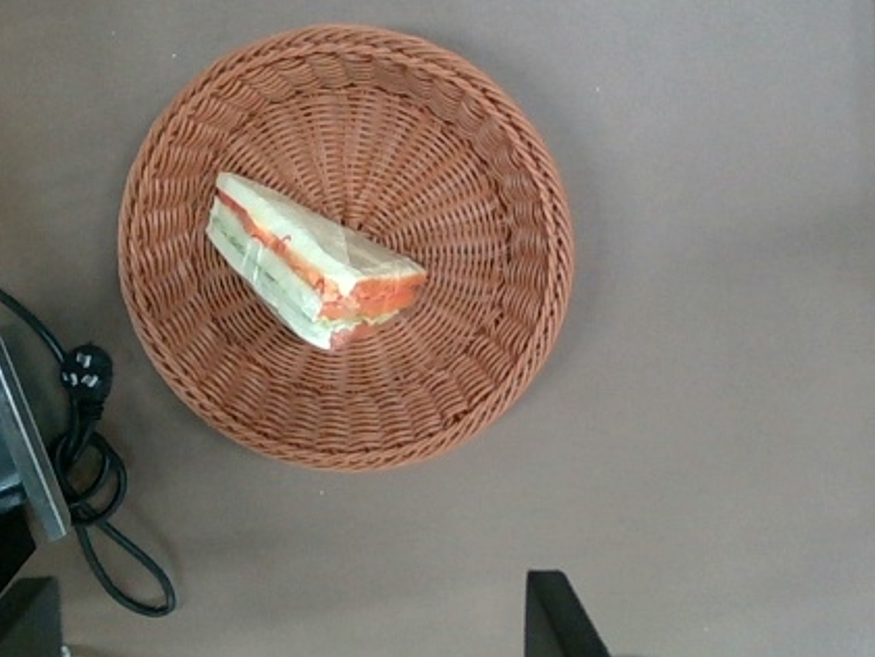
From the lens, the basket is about 53 centimeters away.
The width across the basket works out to 30 centimeters.
